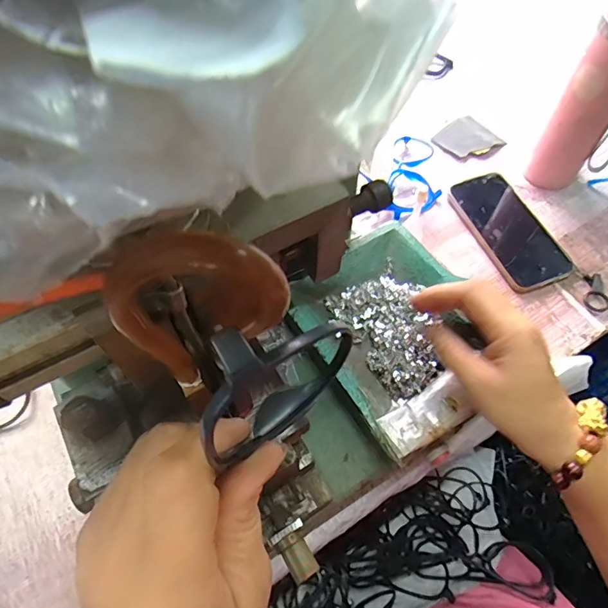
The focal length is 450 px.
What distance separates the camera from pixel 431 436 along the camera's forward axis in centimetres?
33.7

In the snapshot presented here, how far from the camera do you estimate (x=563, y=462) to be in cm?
28.7

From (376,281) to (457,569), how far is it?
0.335m

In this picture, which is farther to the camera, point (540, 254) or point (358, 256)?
point (540, 254)

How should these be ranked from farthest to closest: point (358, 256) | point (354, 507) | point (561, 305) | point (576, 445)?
point (561, 305) → point (358, 256) → point (354, 507) → point (576, 445)

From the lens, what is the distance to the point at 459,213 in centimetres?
53.8

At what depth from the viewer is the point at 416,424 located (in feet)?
1.118

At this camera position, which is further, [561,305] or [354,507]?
[561,305]

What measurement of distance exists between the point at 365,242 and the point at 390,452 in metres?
0.198

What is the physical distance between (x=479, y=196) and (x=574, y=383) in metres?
0.235

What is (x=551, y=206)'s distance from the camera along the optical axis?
548 mm

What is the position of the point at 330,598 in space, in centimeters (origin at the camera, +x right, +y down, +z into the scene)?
(2.9, 32.1, 48.6)

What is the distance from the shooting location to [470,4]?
3.530ft

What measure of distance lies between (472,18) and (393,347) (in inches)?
42.52

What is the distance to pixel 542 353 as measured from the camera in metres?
0.300

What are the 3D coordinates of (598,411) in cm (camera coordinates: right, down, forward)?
(19.9, 7.2, 30.1)

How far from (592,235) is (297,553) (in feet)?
1.575

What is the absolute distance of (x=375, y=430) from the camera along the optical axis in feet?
1.118

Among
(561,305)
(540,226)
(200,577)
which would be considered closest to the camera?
(200,577)

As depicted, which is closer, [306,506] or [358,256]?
[306,506]

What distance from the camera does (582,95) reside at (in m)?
0.459

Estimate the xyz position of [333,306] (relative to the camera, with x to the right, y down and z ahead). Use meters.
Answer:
(0.027, 0.003, 0.409)

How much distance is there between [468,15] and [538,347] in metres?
1.113
